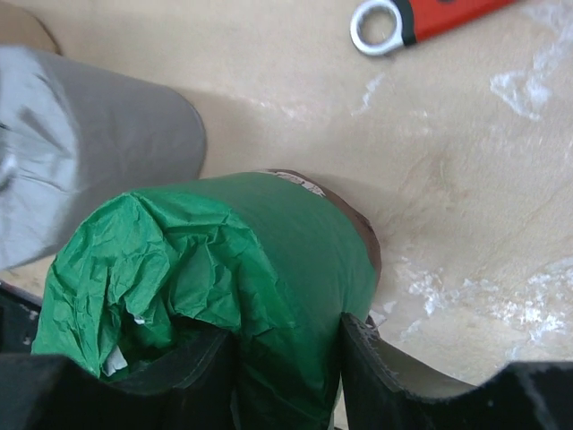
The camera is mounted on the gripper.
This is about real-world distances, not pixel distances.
spatial distance the spot at [22, 197] to the spot at [251, 294] = 14.8 centimetres
the spot at [337, 78] camera distance = 24.1 centimetres
measured distance the spot at [539, 232] to the spot at [337, 78] = 14.8 centimetres
depth of the spot at [277, 202] = 14.0 centimetres
the spot at [417, 39] camera range = 21.2 centimetres
